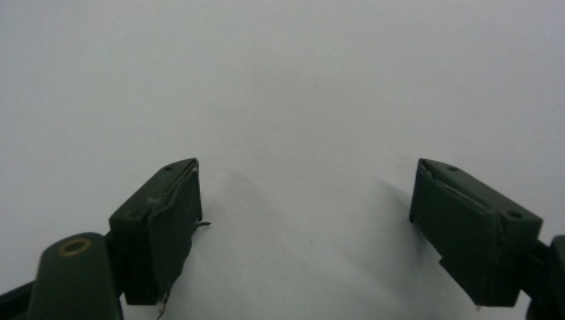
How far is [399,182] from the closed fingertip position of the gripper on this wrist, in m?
0.039

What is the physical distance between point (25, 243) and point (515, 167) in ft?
0.630

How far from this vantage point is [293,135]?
0.415ft

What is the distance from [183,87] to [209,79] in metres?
0.013

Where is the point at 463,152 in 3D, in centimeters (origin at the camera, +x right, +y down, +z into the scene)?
(7.7, -0.3, 12.3)

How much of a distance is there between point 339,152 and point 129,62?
11.4 centimetres

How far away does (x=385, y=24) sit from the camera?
162 millimetres

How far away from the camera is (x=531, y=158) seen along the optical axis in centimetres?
12.3

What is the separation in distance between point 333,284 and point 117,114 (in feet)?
0.382

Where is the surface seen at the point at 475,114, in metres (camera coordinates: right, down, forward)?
(0.089, -0.021, 0.133)

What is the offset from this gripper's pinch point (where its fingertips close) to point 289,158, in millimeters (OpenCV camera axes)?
(-6, -7, 9)

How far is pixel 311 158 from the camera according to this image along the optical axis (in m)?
0.121

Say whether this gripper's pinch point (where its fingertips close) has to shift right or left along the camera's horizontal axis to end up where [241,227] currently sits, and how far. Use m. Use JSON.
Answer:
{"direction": "left", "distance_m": 0.024}

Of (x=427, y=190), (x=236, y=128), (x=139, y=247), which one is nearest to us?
(x=139, y=247)

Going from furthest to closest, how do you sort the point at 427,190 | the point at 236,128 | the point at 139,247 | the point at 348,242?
the point at 236,128
the point at 348,242
the point at 427,190
the point at 139,247

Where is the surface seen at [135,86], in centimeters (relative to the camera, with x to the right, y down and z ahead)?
(-7.1, -3.5, 13.9)

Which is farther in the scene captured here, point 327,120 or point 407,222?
point 327,120

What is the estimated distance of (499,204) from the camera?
64 mm

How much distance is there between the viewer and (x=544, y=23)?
6.51 inches

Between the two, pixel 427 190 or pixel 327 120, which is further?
pixel 327 120

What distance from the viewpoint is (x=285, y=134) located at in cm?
12.7

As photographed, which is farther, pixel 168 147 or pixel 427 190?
pixel 168 147

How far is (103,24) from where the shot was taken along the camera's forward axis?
0.160 metres

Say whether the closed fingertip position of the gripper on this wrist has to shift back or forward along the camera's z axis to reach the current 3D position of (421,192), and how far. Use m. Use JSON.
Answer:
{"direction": "back", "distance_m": 0.025}

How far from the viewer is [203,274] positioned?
99 mm

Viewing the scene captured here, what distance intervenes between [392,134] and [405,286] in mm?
62

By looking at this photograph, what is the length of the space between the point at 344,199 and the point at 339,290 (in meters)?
0.033
